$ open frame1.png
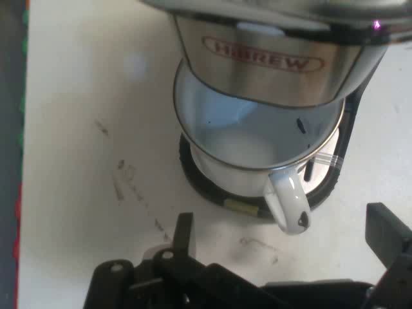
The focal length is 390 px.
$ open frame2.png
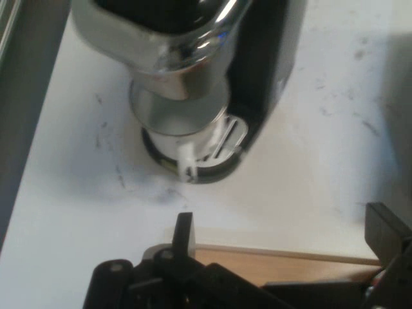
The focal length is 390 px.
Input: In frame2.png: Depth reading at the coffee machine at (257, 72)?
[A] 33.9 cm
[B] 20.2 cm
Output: A
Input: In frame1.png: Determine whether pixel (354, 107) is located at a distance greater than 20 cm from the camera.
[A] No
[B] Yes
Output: B
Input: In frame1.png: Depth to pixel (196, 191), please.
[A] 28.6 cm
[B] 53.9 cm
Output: A
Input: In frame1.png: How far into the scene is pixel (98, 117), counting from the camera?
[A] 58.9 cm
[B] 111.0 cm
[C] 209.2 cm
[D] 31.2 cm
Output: D
